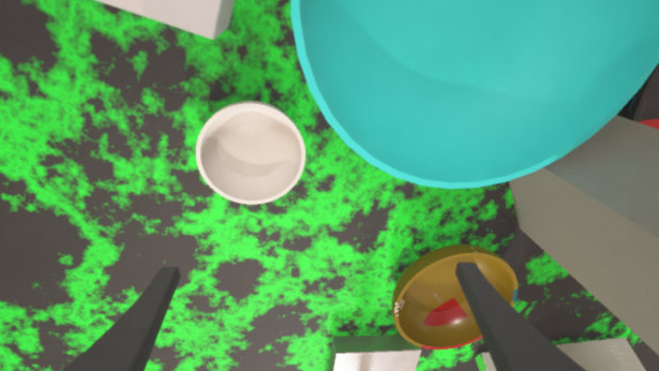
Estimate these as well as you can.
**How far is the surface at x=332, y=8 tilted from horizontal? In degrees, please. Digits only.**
39

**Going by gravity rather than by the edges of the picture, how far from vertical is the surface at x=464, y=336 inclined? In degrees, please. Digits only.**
9

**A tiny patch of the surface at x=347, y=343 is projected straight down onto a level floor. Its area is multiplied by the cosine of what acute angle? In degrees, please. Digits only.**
90

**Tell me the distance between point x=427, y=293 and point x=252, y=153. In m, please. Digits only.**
0.15

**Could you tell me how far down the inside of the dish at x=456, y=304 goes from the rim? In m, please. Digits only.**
0.02

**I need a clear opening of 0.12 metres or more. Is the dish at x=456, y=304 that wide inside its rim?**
no

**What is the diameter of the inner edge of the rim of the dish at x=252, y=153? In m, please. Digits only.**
0.05

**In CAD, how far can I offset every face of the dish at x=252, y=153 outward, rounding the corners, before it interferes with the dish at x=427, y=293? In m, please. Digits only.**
0.09

